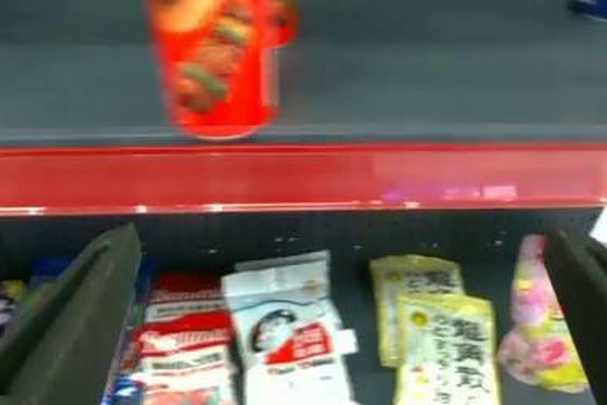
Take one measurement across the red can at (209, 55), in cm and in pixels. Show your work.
Actual size ≈ 6.4 cm
Opposite edges: (158, 55), (273, 55)
Size in the image = 273 − 158 = 115 px
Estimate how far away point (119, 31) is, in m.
0.45
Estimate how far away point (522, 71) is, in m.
0.40
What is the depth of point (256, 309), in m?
0.71
